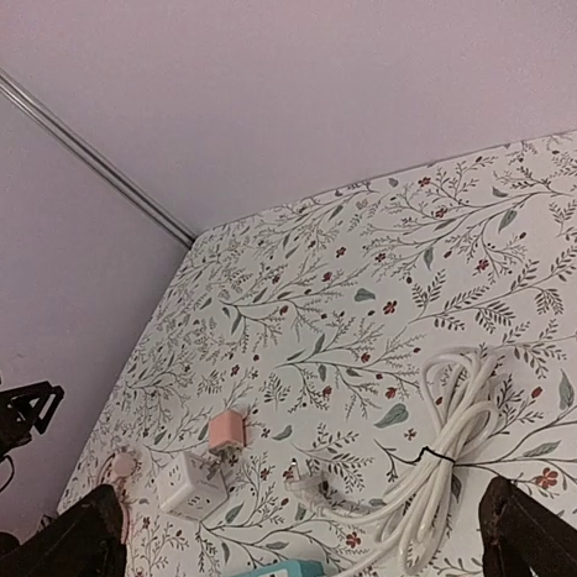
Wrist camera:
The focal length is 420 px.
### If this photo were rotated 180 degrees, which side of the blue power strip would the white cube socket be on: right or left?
right

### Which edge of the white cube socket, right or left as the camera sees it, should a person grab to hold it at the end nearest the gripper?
right

